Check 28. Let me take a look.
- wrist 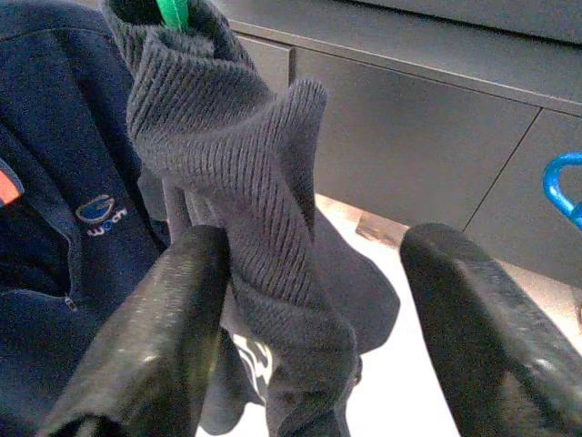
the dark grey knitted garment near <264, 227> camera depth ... 80 millimeters
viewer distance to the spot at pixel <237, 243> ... 82 millimeters
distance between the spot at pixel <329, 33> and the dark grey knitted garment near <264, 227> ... 543 millimeters
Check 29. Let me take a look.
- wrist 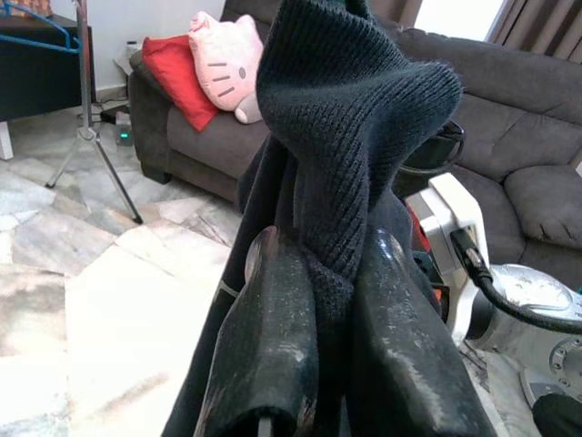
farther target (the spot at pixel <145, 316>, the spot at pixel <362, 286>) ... The spot at pixel <145, 316>
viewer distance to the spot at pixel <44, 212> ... 1334 millimeters
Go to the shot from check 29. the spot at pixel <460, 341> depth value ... 259 millimeters
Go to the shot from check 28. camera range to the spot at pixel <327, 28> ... 553 millimeters
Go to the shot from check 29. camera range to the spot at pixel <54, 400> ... 855 millimeters
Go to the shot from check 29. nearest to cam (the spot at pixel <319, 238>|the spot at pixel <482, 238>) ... The spot at pixel <319, 238>
